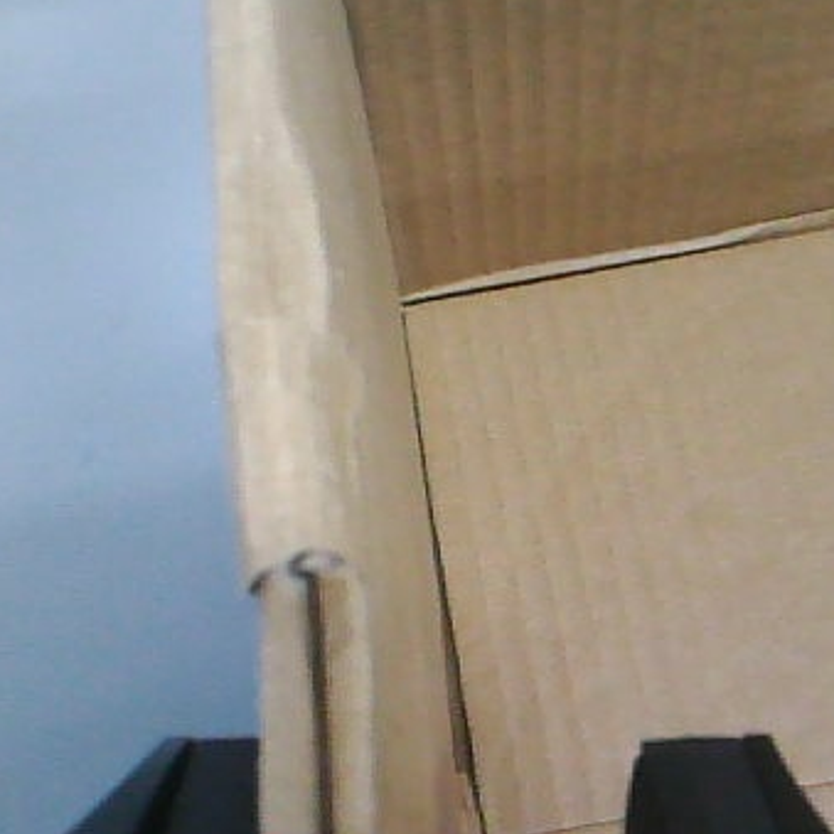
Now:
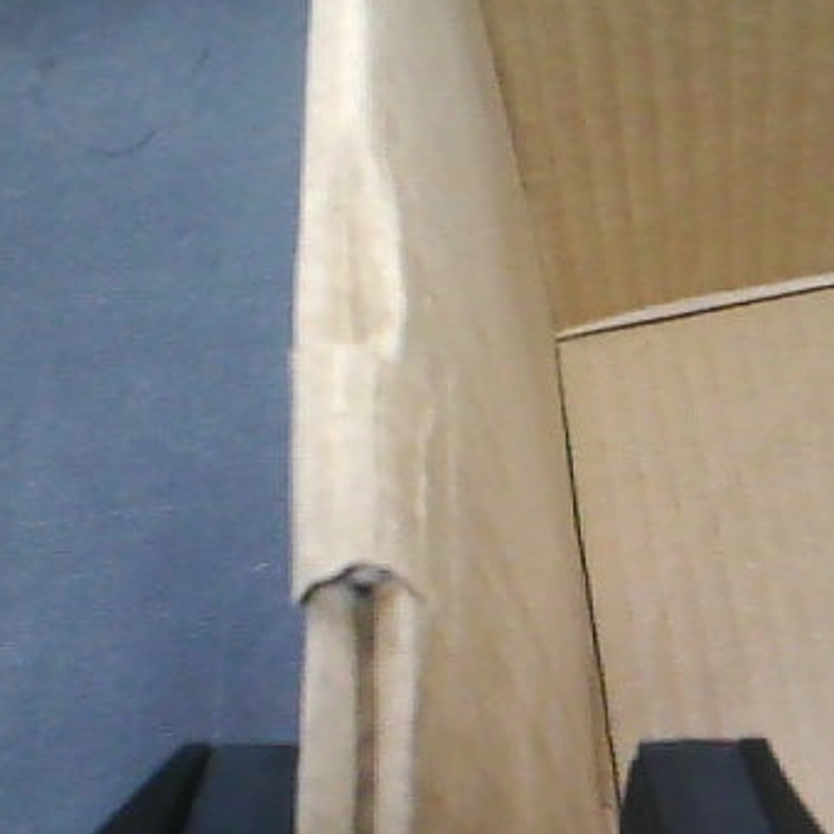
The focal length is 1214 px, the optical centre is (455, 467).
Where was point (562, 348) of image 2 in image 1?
[407, 312]
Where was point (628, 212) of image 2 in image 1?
[477, 177]
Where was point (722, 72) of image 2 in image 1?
[574, 41]
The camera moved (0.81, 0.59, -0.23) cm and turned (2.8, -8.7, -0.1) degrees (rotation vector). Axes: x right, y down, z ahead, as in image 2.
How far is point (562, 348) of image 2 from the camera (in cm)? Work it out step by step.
Match in image 1: (407, 312)
Lens distortion: small
Corrected for the turn = (407, 312) rotated by (-2.8, 8.7, 0.1) degrees = (592, 371)
Disparity in x = 592 - 562 = 30 px
Pixels from centre = 592 - 455 = 137 px
Depth = (focal length · move right - pixels from centre · move ahead) / disparity = (1214 · 0.81 - 137 · (-0.23)) / 30 = (983.34 - (-31.51)) / 30 = 1014.85 / 30 = 33.8 cm
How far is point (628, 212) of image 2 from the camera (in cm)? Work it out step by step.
Match in image 1: (477, 177)
Lens distortion: small
Corrected for the turn = (477, 177) rotated by (-2.8, 8.7, 0.1) degrees = (663, 236)
Disparity in x = 663 - 628 = 35 px
Pixels from centre = 663 - 455 = 208 px
Depth = (focal length · move right - pixels from centre · move ahead) / disparity = (1214 · 0.81 - 208 · (-0.23)) / 35 = (983.34 - (-47.84)) / 35 = 1031.18 / 35 = 29.5 cm
